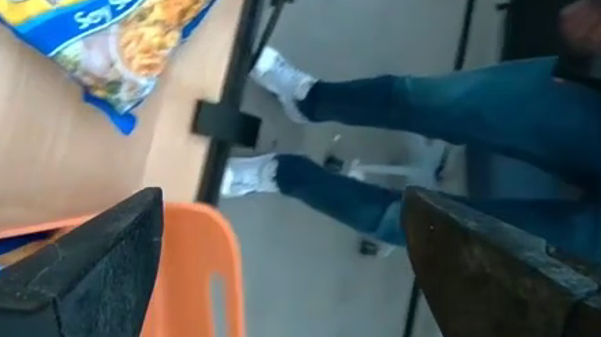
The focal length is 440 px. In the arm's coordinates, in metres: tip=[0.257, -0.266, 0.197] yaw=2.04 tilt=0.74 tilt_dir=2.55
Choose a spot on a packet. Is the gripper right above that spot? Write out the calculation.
Packet: pixel (100, 7)
Spot straight below the gripper: (56, 162)
Gap right in the image ~ 0.016 m
Gap up in the image ~ 0.088 m
Image right, in the arm's axes = (cos(yaw), sin(yaw)) = (cos(2.04), sin(2.04)) = (-0.452, 0.892)
Image up, in the arm's axes = (-sin(yaw), cos(yaw)) = (-0.892, -0.452)
Move = gap right * image right + gap up * image up = 0.016 * (-0.452, 0.892) + 0.088 * (-0.892, -0.452) = (-0.086, -0.026) m
Target = tip + move = (0.257, -0.266) + (-0.086, -0.026) = (0.171, -0.292) m
Length of the move = sqrt((-0.086)**2 + (-0.026)**2) = 0.090 m
Lined up (within 0.02 m)? 0.090 >= 0.02, so no
